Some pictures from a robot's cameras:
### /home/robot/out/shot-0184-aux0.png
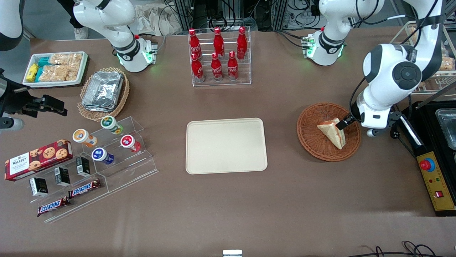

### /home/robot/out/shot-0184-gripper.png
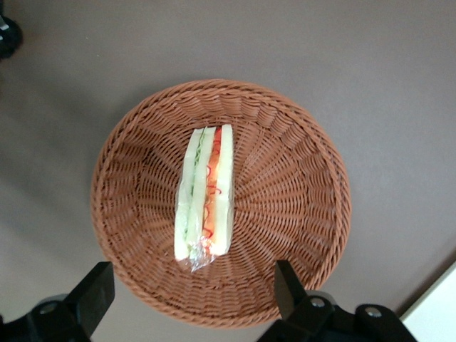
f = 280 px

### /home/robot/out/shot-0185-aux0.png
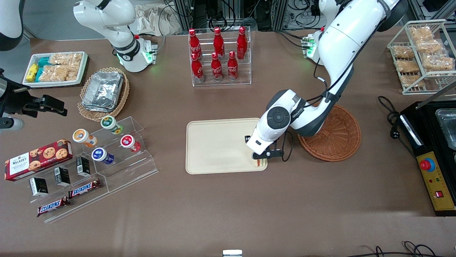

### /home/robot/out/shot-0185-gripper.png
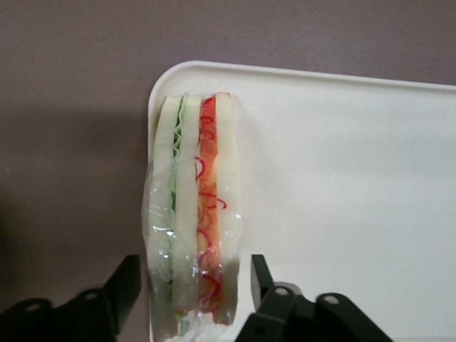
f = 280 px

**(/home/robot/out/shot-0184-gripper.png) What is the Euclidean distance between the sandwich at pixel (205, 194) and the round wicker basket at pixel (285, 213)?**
13 centimetres.

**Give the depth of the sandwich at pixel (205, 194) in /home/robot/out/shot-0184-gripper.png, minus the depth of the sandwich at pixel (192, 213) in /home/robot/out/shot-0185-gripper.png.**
12 centimetres.

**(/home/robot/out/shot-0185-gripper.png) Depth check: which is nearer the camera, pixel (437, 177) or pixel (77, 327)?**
Pixel (77, 327).

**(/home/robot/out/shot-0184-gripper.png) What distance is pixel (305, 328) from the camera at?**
9 centimetres.

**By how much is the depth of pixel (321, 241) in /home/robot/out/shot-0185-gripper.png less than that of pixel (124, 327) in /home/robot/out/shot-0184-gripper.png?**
16 centimetres.

